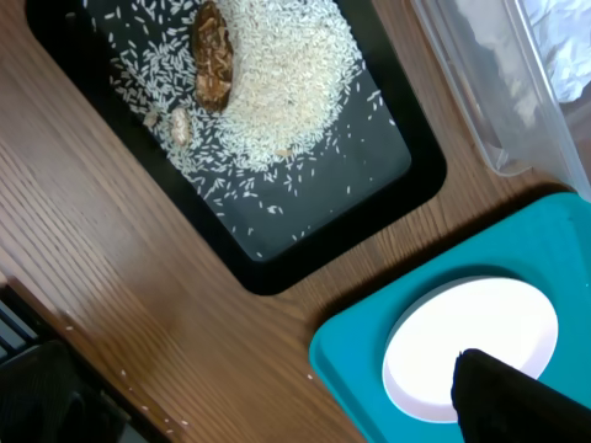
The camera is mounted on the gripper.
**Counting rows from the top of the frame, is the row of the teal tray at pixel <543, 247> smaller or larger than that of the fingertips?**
smaller

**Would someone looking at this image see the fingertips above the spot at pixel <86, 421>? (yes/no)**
yes

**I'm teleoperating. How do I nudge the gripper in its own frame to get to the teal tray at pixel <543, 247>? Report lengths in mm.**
273 to the right, 121 down, 268 forward

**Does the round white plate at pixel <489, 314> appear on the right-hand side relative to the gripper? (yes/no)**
yes

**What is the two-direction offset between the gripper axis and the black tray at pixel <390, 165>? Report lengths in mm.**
106 to the right, 33 down

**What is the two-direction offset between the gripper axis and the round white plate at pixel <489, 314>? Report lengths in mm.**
227 to the right, 188 down

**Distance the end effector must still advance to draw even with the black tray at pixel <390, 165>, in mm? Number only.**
253

